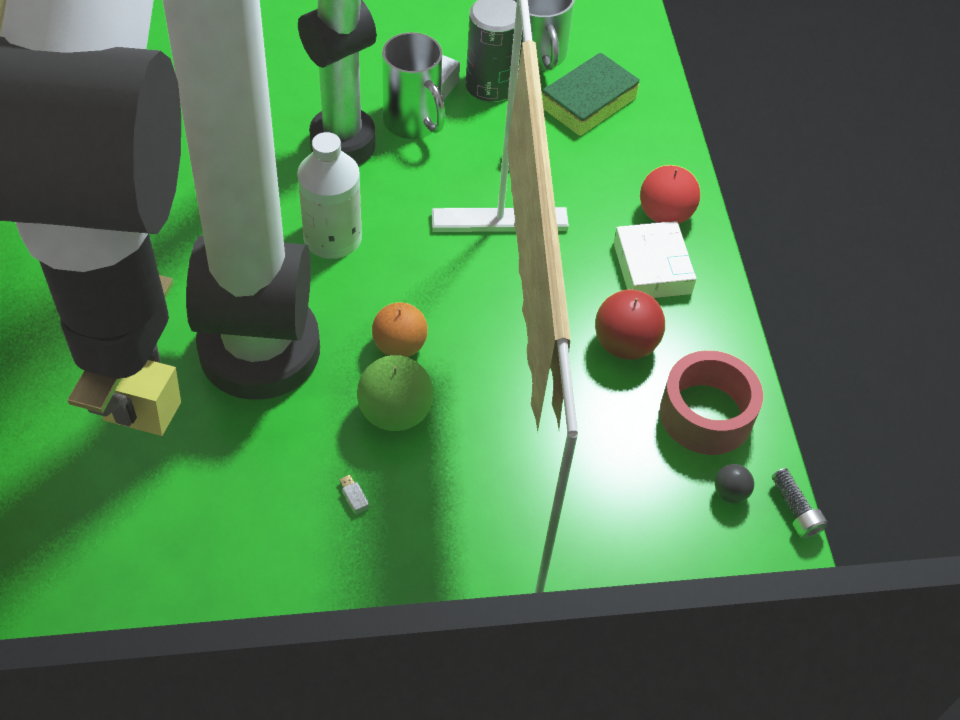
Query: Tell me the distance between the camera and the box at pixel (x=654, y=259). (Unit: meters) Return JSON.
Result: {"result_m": 1.44}
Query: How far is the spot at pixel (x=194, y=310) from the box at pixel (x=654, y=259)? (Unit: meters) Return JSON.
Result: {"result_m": 0.52}
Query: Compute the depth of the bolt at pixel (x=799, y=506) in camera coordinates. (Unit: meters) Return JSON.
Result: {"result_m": 1.27}
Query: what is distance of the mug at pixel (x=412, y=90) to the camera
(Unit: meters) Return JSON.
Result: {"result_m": 1.50}
